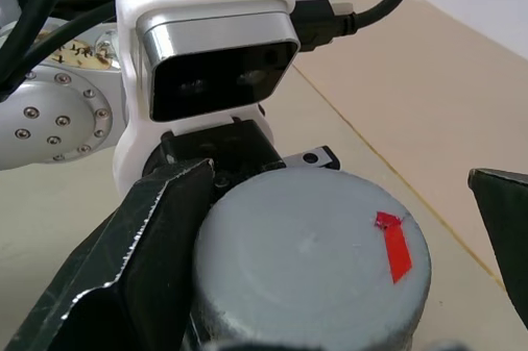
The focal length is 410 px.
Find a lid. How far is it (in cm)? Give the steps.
Pixel: (309, 264)
Endpoints: (197, 241), (429, 280)
Size in pixels = √((429 − 197)² + (280 − 241)²) = 235 px
Physical size ≈ 4.6 cm
Depth = focal length × physical size ÷ size in pixels = 410 × 4.6 ÷ 235 = 8.0 cm
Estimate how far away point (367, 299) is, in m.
0.075
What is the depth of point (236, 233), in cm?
7.9
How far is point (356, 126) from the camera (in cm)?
45.8
